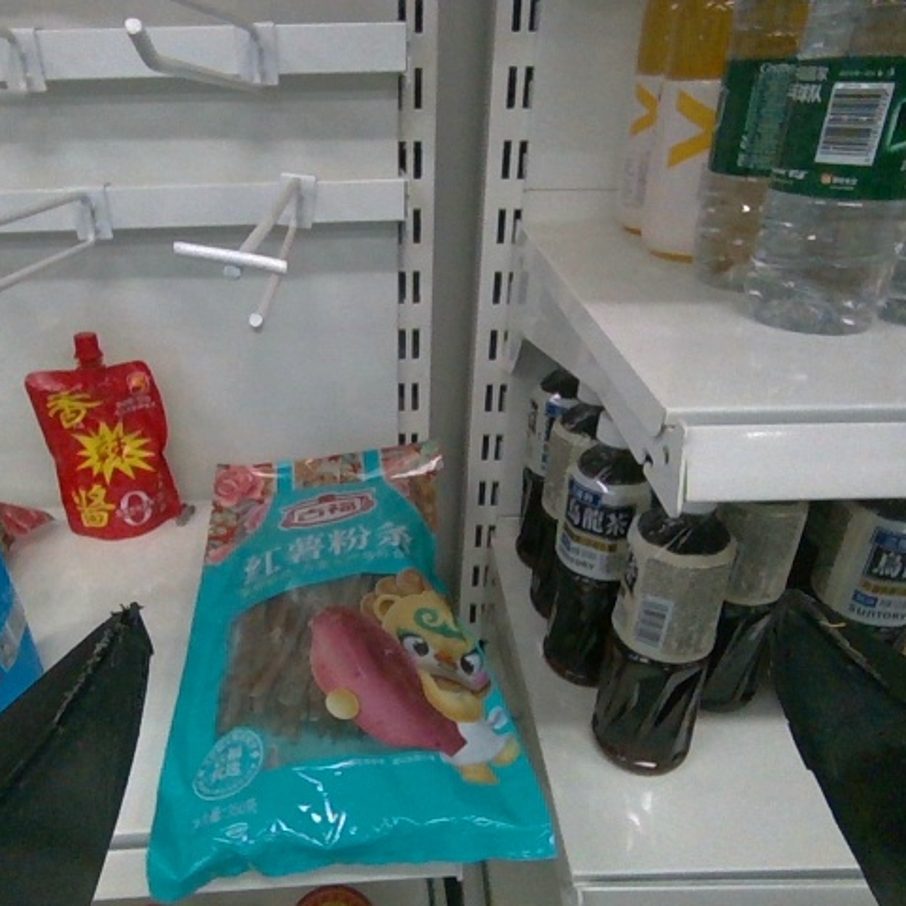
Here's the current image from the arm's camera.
jaw tips to the sweet potato noodle bag seen at (x=342, y=661) forward along the gripper's pointing direction: 251 mm
the sweet potato noodle bag seen at (x=342, y=661) lateral offset from jaws: Left by 33 mm
